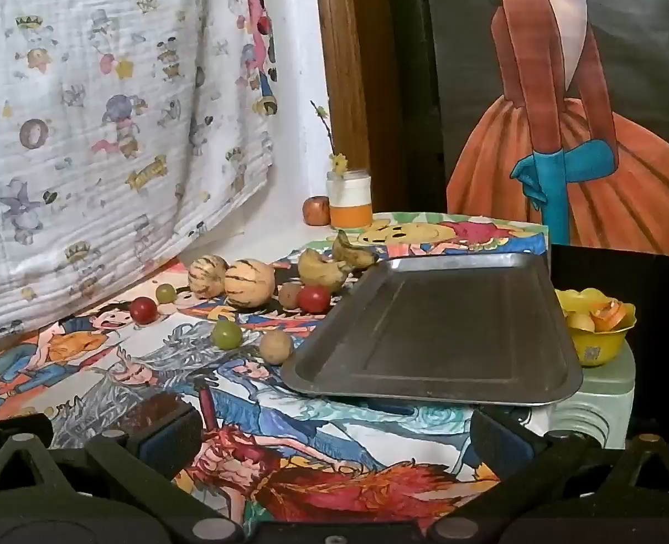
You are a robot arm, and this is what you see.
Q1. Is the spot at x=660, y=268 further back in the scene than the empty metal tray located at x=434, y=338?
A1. Yes.

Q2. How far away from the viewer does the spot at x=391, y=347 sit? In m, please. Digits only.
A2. 0.328

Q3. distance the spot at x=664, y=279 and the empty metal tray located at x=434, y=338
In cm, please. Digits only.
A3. 82.6

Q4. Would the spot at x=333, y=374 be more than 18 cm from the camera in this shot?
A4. Yes.

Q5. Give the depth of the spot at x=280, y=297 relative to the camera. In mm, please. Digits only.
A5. 422

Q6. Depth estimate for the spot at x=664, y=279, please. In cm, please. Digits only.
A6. 76.0

